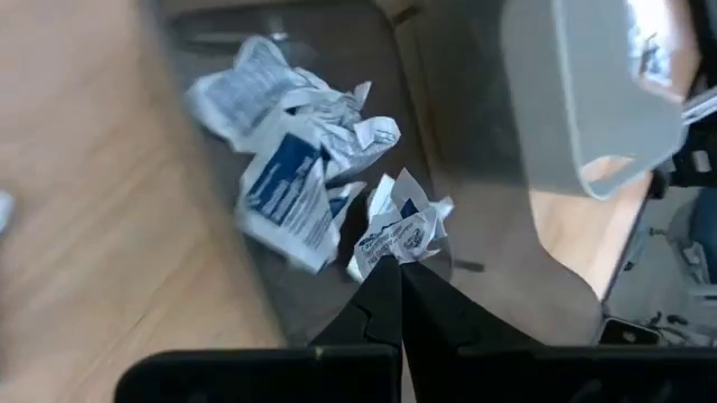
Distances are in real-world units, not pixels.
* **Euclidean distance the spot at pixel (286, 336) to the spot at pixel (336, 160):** 83 mm.
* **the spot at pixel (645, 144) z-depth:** 224 mm.
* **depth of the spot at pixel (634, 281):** 2407 mm.
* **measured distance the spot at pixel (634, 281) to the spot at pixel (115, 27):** 3037 mm.
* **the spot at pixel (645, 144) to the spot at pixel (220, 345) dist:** 265 mm.
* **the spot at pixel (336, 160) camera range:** 148 mm.
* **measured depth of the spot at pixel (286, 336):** 164 mm.
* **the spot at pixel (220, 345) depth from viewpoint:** 148 mm.
